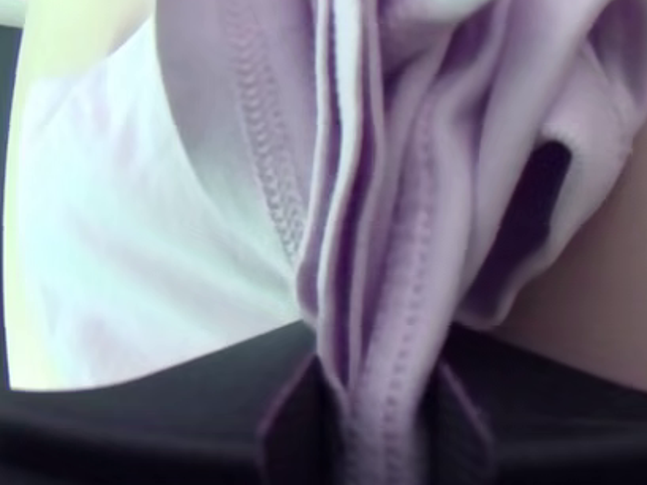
[request] How far into the scene is point (391, 466), counting from the camera?
(A) 7cm (B) 14cm
[reply] A
[request] what depth is point (359, 291) at
(A) 14cm (B) 25cm (C) 7cm (D) 46cm
[reply] C
[request] How much distance separates the camera from point (351, 365)?
(A) 14cm (B) 7cm
[reply] B
[request] What depth would a depth sensor at the camera report for point (260, 19)?
(A) 9cm (B) 6cm
[reply] A
[request] Estimate the distance from the camera to point (551, 45).
(A) 4cm (B) 7cm
[reply] B
